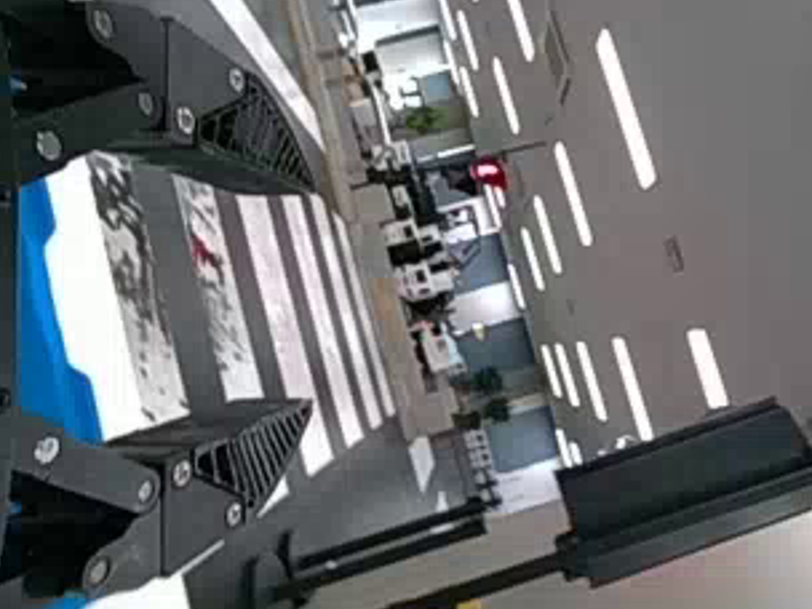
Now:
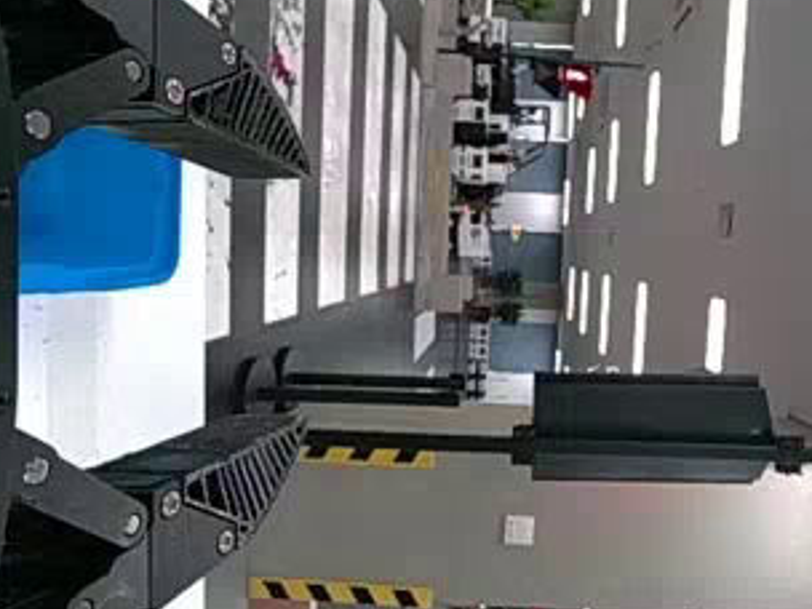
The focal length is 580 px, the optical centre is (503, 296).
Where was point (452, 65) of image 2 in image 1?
[369, 196]
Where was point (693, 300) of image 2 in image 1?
[672, 339]
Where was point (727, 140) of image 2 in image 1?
[647, 181]
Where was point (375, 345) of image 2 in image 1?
[378, 493]
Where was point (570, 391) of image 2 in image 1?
[598, 480]
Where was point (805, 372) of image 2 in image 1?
[807, 373]
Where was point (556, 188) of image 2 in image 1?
[502, 276]
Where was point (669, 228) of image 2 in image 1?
[622, 279]
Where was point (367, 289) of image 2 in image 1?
[352, 438]
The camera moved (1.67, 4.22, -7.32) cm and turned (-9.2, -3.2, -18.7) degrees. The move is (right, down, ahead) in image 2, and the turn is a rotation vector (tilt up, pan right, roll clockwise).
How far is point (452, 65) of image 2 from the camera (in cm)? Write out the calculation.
Same point in image 1: (369, 196)
Lens distortion: small
Without the rotation = (369, 196) rotated by (9.2, 3.2, 18.7) degrees = (453, 65)
Shift in x = 453 − 452 = 1 px, too small to triangulate
Estimated depth ≈ 656.4 cm
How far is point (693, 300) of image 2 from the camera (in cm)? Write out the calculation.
Same point in image 1: (672, 339)
Lens distortion: small
Without the rotation = (672, 339) rotated by (9.2, 3.2, 18.7) degrees = (698, 305)
Shift in x = 698 − 693 = 5 px, too small to triangulate
Estimated depth ≈ 494.2 cm
